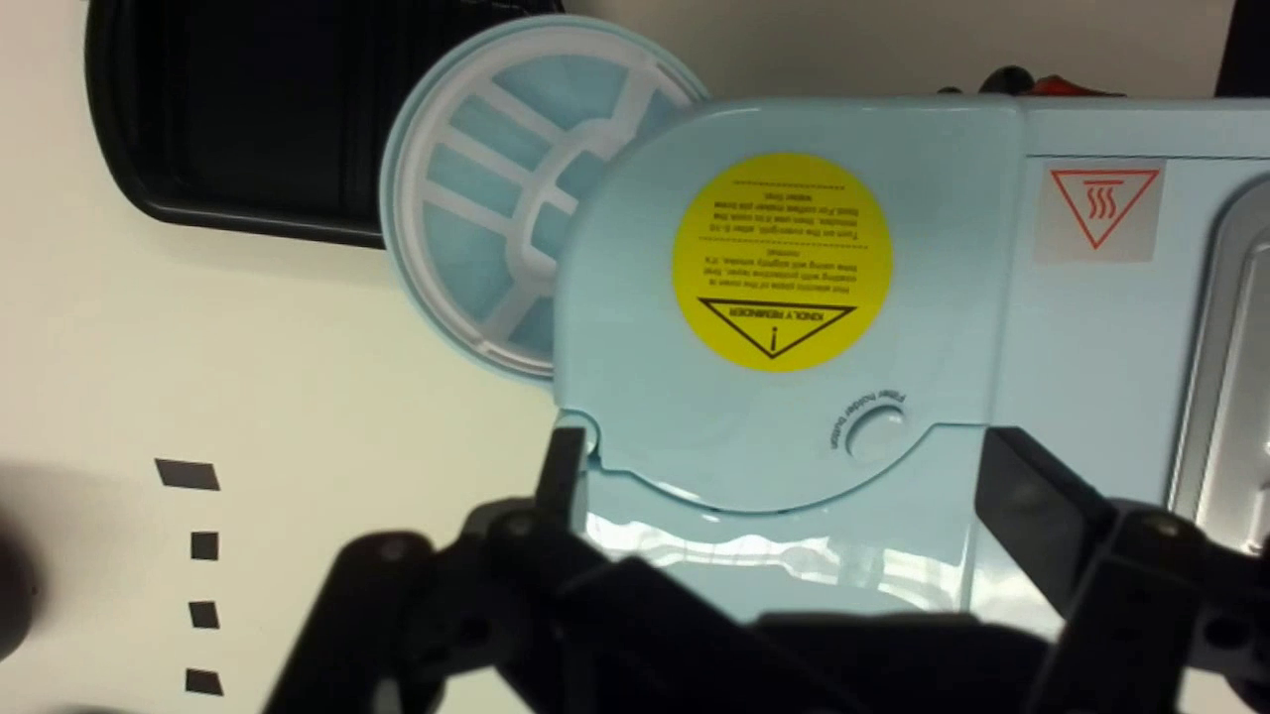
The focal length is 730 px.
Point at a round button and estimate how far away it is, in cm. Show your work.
Location: (875, 432)
Opposite edges: (855, 458), (895, 406)
Apparent size = √((895 − 855)² + (458 − 406)²) = 66 px
Real size ≈ 2.1 cm
Distance = focal length × real size / apparent size = 730 × 2.1 / 66 = 23.2 cm
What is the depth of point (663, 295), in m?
0.222
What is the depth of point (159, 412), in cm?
45.5
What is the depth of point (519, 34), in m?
0.225
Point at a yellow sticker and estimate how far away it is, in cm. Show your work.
Location: (782, 241)
Opposite edges: (673, 262), (891, 262)
Apparent size = 891 − 673 = 218 px
Real size ≈ 6.5 cm
Distance = focal length × real size / apparent size = 730 × 6.5 / 218 = 21.8 cm
